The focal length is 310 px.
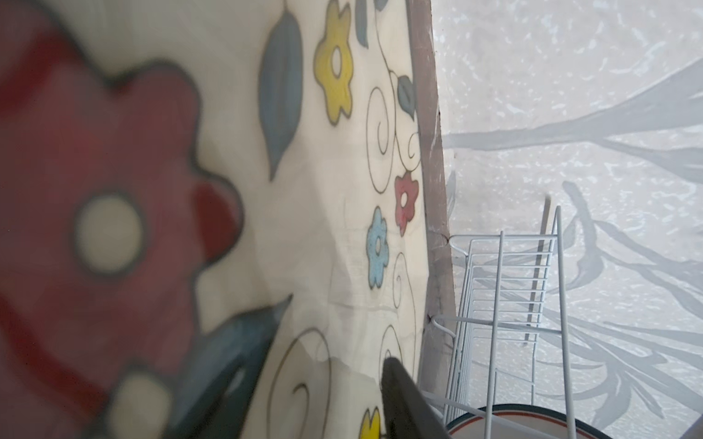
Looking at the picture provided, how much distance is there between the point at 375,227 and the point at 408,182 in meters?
0.057

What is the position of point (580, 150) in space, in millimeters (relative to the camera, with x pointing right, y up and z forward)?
(241, 70, 349)

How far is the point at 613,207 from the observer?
0.381 metres

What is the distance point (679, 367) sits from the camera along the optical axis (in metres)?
0.509

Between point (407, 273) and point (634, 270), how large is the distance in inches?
15.31

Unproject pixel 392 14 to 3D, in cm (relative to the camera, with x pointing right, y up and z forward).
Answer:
(2.0, 9.6, 15.1)

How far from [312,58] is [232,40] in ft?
0.105

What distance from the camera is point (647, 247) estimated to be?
1.308 ft

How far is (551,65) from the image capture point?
1.001ft

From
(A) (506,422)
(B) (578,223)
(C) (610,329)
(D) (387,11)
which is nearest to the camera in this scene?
(D) (387,11)

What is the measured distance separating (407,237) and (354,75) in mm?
107

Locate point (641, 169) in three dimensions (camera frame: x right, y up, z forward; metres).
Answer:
(0.293, 0.049, 0.343)

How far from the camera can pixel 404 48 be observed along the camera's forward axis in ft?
0.565

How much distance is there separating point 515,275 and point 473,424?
26.7cm

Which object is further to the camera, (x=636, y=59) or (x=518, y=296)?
(x=518, y=296)

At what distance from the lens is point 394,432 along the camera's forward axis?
8.4cm

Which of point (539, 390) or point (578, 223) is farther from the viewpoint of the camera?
point (539, 390)

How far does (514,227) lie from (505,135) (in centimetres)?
13.5

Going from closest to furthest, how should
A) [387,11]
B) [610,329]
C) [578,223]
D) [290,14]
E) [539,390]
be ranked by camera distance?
[290,14] → [387,11] → [578,223] → [610,329] → [539,390]

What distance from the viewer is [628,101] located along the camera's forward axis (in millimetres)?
306

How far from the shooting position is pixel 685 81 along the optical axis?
0.930ft

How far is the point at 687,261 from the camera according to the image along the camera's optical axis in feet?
1.292

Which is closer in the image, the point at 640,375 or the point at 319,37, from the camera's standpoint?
the point at 319,37
